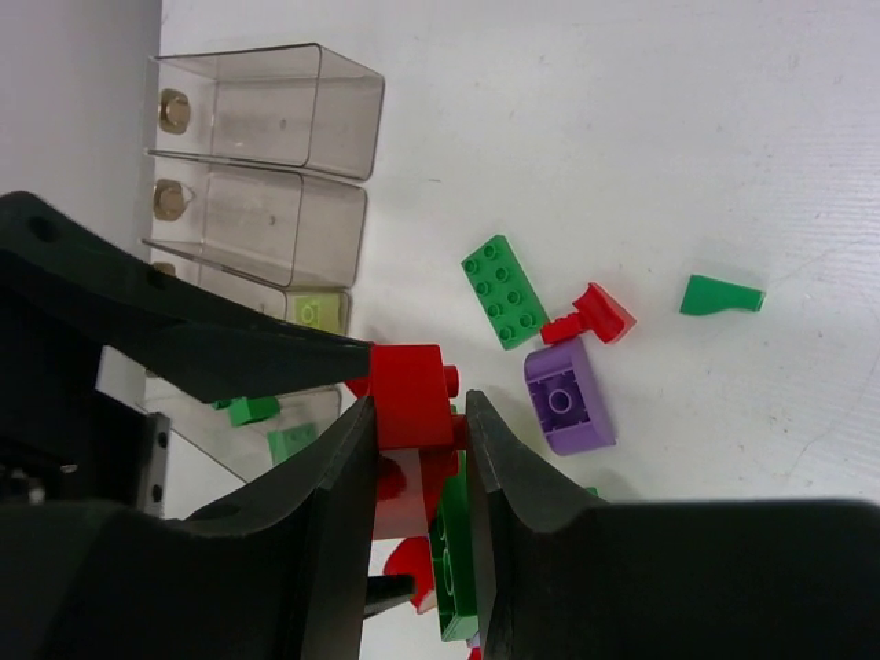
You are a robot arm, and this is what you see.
How much jaw opening does the purple brick near (x=572, y=415) require (m)? Digits only.

0.034

I'm curious how long the purple brick near (x=572, y=415) is. Report lengths in m. Digits only.

0.058

Need depth of the purple brick near (x=572, y=415) from the camera. Report lengths in m. Digits only.

0.291

